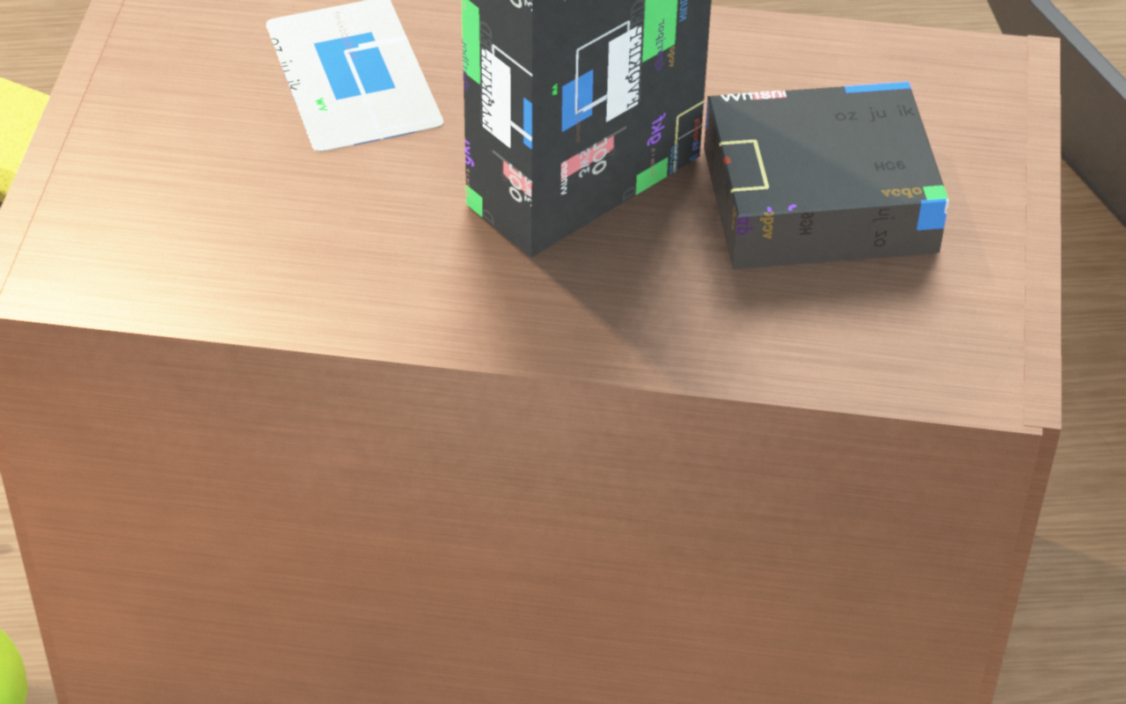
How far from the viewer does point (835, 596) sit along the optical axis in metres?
0.94

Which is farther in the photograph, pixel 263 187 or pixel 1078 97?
pixel 1078 97

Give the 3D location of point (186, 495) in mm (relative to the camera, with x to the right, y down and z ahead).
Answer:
(-150, 57, 948)

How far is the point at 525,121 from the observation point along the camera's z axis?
86.2 cm

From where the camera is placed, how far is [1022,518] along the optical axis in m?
0.89

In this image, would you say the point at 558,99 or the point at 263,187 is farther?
the point at 263,187

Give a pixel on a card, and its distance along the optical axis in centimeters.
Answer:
(353,75), 98.0 centimeters

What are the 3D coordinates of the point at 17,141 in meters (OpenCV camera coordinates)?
(-0.311, -0.120, 1.353)

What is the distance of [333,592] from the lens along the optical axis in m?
0.98

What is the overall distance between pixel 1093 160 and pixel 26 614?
62.9 centimetres

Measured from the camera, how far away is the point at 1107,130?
1.24 metres

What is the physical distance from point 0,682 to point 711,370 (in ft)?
1.32

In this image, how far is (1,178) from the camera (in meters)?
1.35

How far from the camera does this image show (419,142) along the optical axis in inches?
37.55

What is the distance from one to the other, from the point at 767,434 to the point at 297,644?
9.95 inches

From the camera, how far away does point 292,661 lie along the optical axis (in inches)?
40.24

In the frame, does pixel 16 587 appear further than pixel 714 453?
Yes

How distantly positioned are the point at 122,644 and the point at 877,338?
366mm
